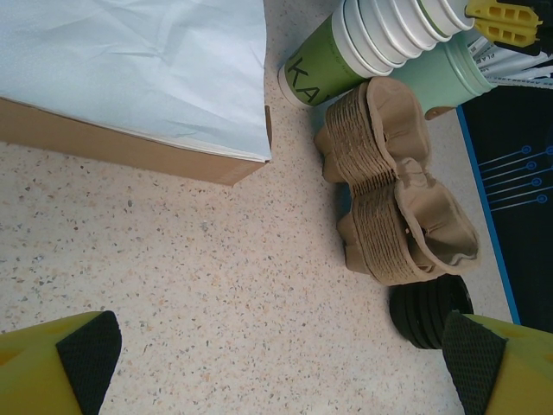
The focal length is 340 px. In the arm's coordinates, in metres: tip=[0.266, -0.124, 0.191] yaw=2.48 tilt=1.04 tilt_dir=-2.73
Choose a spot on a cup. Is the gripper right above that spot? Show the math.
Cup: pixel (327, 65)
Going straight down, the gripper lands at: (111, 335)
Offset right in the image ≈ 0.140 m
Offset up in the image ≈ 0.264 m
Image right, in the arm's axes = (cos(yaw), sin(yaw)) = (cos(2.48), sin(2.48)) = (-0.789, 0.614)
Image up, in the arm's axes = (-sin(yaw), cos(yaw)) = (-0.614, -0.789)
Move = offset right × image right + offset up × image up = 0.140 × (-0.789, 0.614) + 0.264 × (-0.614, -0.789) = (-0.273, -0.122) m
Goal = tip + move = (0.266, -0.124) + (-0.273, -0.122) = (-0.007, -0.246) m
Length of the move = √((-0.273)² + (-0.122)²) = 0.299 m
Lined up (within 0.02 m)? 0.299 ≥ 0.02, so no
